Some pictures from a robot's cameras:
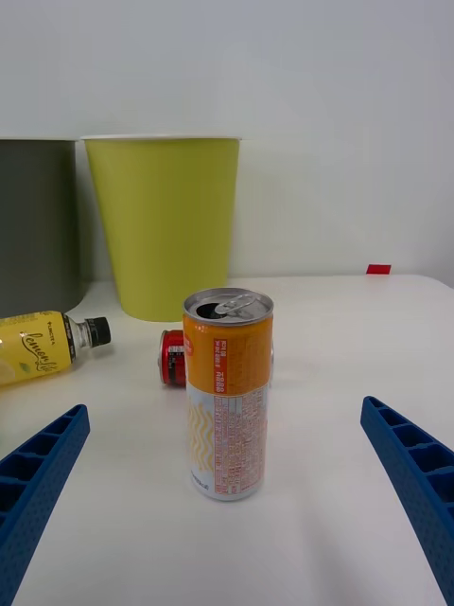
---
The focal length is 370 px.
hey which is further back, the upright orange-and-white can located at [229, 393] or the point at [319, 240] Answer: point at [319, 240]
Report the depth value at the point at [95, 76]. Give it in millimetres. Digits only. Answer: 526
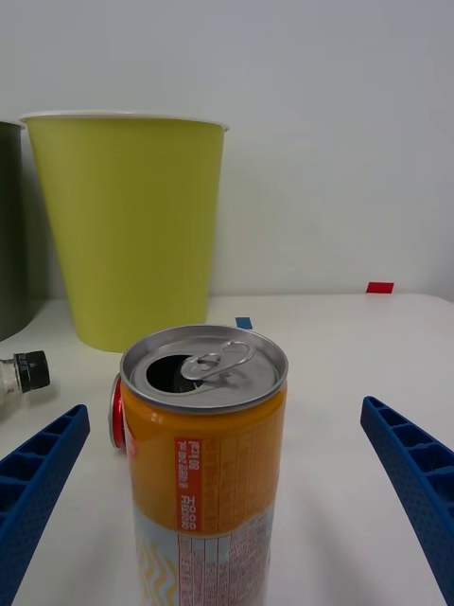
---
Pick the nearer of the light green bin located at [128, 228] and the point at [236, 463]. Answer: point at [236, 463]
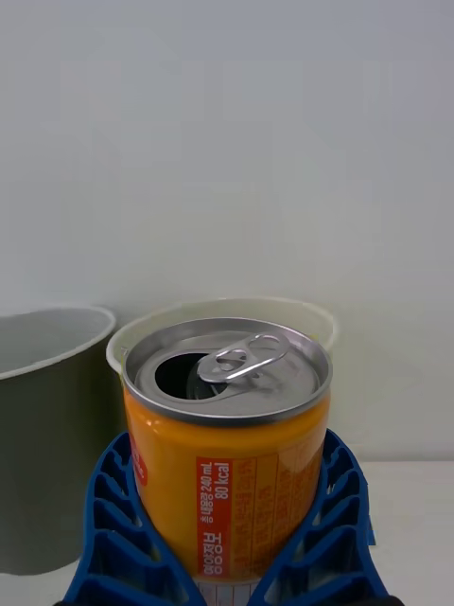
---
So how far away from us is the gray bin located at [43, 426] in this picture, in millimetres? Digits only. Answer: 322
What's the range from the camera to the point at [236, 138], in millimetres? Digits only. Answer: 378
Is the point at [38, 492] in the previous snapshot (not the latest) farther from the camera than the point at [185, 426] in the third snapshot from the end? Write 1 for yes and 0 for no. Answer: 0
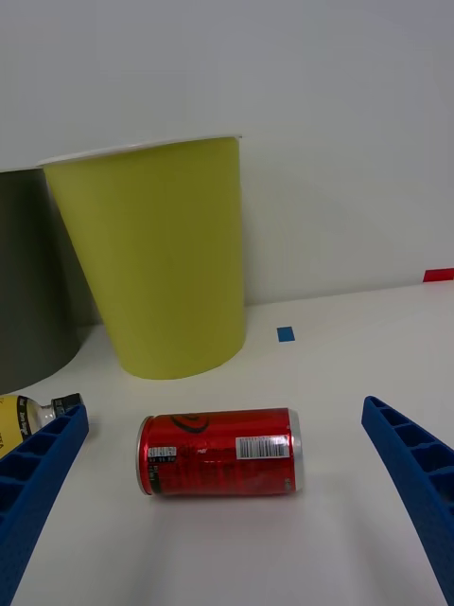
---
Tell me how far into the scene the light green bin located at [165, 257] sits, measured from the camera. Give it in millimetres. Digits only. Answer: 337
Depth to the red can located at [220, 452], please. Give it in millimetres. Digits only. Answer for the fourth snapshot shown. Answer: 230
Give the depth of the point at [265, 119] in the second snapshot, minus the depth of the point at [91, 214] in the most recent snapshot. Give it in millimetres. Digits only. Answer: 167
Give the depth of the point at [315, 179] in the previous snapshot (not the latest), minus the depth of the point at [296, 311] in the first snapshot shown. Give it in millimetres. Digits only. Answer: -150
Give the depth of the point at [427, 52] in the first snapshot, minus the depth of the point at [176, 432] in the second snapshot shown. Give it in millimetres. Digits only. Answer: 449
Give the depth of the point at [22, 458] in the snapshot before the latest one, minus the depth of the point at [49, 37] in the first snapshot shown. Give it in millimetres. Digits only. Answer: -180
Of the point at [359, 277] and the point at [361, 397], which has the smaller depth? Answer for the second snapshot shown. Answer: point at [361, 397]
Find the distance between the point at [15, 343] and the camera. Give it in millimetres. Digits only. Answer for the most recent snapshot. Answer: 401
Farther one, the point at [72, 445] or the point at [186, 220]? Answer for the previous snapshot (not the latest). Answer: point at [186, 220]
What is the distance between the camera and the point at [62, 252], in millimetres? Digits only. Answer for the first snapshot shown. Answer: 502
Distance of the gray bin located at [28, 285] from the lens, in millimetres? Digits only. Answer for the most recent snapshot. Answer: 398
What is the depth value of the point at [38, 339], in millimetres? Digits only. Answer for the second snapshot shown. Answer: 422
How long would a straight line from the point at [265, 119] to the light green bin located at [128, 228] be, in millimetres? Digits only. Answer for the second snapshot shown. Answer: 269
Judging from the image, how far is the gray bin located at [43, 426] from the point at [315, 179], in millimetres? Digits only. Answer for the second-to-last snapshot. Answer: 350
